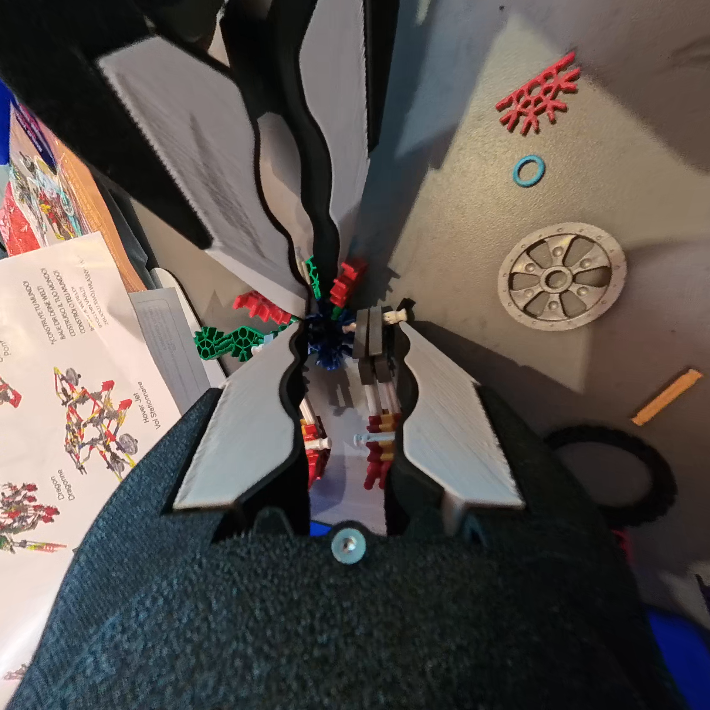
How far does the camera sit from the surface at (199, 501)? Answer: 2.4 inches
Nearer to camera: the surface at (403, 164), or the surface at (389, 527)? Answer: the surface at (403, 164)
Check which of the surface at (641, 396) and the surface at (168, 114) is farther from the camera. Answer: the surface at (641, 396)
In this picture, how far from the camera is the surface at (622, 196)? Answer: 3.8 inches
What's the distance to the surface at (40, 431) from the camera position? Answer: 4.8 inches
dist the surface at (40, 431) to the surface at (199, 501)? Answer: 4.5 inches
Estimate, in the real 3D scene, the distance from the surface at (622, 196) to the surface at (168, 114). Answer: 5.2 inches
